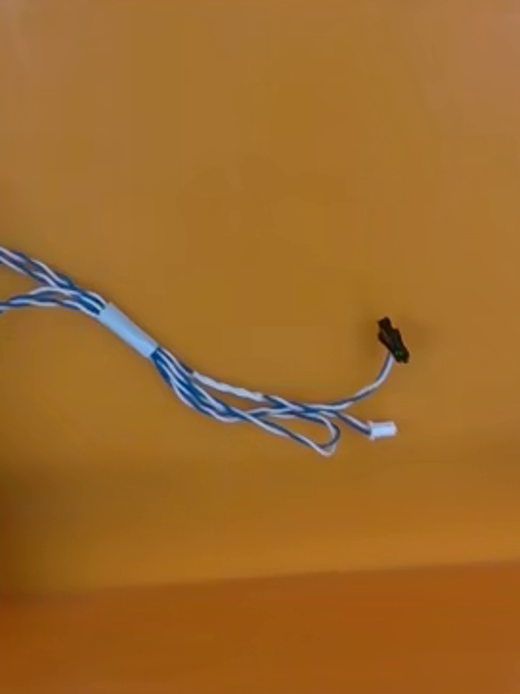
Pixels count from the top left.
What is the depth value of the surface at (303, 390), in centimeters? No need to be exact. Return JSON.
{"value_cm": 24}

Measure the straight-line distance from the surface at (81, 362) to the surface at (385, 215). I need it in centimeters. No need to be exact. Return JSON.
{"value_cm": 10}

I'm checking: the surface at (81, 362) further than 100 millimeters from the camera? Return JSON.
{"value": true}

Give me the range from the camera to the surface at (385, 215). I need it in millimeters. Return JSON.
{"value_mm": 222}

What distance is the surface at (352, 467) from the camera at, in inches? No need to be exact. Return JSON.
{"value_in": 10}

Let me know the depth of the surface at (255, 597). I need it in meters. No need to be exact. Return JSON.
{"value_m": 0.26}

